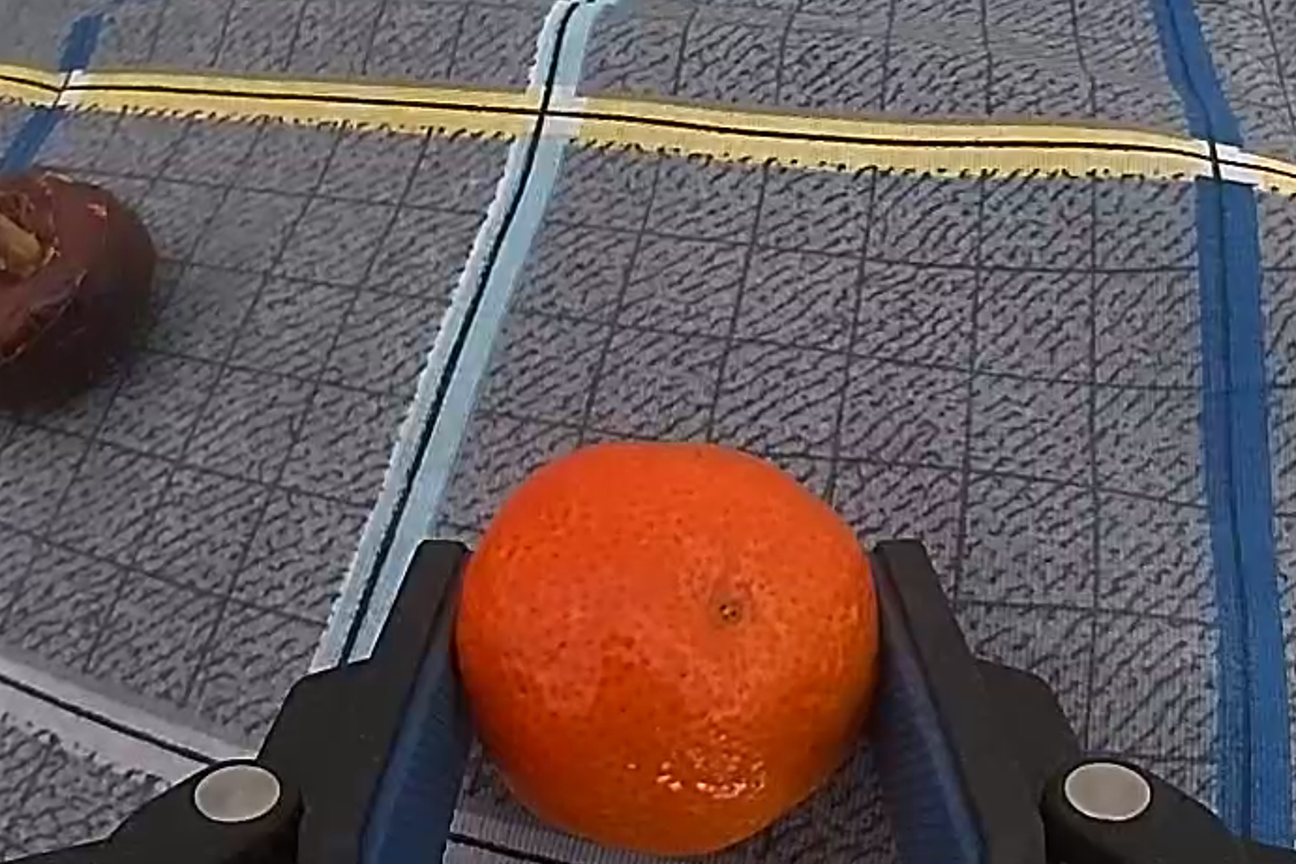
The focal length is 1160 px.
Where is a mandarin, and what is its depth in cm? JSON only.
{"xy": [668, 645], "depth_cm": 9.7}
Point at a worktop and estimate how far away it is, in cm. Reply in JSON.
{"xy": [1034, 126], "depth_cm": 17.5}
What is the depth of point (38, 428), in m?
0.15
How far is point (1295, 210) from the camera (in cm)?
15.8
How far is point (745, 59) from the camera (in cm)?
19.1
